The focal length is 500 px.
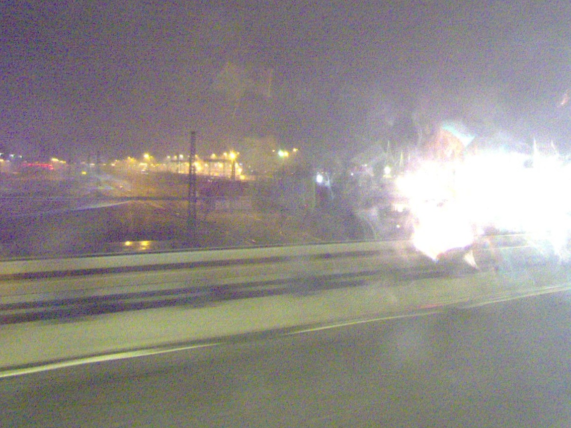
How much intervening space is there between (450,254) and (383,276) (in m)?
1.10

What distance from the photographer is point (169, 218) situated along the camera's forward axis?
8457mm

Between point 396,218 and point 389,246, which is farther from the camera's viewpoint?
point 396,218

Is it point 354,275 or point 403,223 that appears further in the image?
point 403,223

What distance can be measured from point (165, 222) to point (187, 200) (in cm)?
50

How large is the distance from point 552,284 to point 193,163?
192 ft

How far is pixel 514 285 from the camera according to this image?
283 inches

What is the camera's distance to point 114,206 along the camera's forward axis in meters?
8.13

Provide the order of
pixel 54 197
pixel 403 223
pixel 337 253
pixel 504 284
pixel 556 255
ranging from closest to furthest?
pixel 337 253 < pixel 504 284 < pixel 54 197 < pixel 556 255 < pixel 403 223

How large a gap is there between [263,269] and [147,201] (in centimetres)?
319

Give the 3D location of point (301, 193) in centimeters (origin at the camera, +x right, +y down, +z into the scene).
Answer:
(30, -36, 935)

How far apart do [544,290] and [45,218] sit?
24.2 feet

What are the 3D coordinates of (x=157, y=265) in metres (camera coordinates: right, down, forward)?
(-1.33, 0.51, 5.43)

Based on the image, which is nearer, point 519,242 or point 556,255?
point 519,242

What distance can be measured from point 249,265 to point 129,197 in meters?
3.19

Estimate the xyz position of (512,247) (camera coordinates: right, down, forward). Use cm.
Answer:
(372, 53, 779)

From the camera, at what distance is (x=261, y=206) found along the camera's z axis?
9073mm

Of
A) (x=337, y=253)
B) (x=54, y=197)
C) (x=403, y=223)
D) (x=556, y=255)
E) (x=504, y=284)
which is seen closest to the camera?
(x=337, y=253)

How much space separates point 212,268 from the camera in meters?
5.62

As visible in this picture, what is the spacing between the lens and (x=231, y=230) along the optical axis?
8871 mm

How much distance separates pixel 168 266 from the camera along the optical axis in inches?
215

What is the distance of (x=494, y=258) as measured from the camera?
8726 millimetres

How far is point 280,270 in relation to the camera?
5.95 meters
